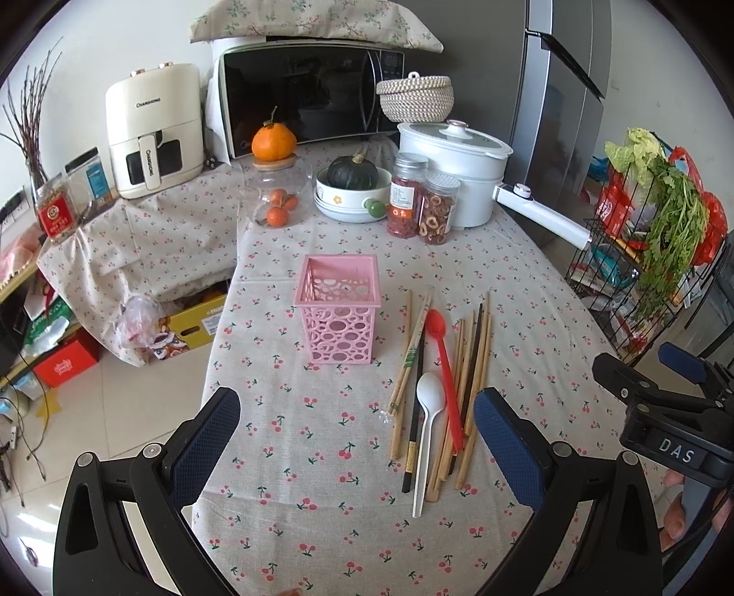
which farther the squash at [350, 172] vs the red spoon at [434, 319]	squash
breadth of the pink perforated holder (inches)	3
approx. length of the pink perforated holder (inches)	5
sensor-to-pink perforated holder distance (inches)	10
